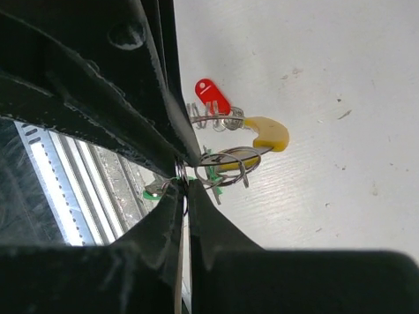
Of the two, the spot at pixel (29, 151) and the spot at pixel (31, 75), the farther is the spot at pixel (29, 151).
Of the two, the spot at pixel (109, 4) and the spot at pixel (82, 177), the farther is the spot at pixel (82, 177).
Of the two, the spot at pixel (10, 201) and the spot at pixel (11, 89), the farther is the spot at pixel (10, 201).
